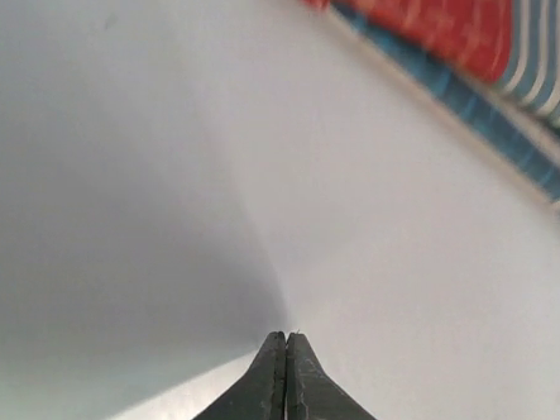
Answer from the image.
<question>How far forward must the end effector still travel before its fingertips draw level with the placemat at pixel <542, 67>, in cm?</question>
<answer>8.1 cm</answer>
<question>The placemat at pixel <542, 67> is to the right of the end effector, true? Reply YES or NO.</question>
<answer>YES</answer>
